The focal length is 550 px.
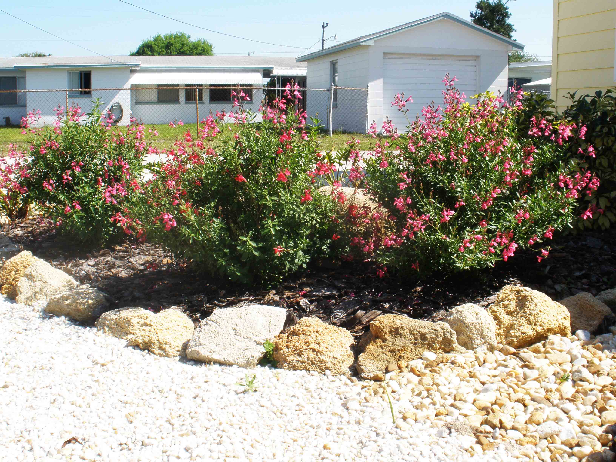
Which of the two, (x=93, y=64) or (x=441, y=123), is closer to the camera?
(x=441, y=123)

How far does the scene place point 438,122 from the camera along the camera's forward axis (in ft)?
13.2

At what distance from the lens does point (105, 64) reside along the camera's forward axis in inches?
906

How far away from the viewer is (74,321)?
3836mm

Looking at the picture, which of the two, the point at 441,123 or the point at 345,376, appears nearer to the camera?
the point at 345,376

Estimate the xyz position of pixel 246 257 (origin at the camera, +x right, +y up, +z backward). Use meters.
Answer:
(-0.41, -0.17, -3.65)

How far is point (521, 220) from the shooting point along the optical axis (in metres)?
3.67

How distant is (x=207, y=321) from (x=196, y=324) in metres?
0.35

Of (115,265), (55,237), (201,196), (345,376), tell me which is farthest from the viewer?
(55,237)

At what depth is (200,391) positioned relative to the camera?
279cm

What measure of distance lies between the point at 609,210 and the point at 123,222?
4.09m

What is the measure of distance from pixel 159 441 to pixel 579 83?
5641 millimetres

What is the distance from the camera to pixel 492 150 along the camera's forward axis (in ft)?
12.6

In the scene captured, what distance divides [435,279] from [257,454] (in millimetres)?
2092

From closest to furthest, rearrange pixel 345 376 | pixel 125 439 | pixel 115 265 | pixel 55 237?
pixel 125 439 < pixel 345 376 < pixel 115 265 < pixel 55 237

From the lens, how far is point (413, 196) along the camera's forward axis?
3891mm

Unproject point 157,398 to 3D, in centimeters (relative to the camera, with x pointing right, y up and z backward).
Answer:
(-74, -83, -274)

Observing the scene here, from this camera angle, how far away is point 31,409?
2.68 m

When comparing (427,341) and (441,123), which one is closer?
(427,341)

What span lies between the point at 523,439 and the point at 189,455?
1391 mm

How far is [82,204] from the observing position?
493cm

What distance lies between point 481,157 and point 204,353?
7.47 ft

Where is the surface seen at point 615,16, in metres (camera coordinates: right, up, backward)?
(3.07, 2.14, -5.51)
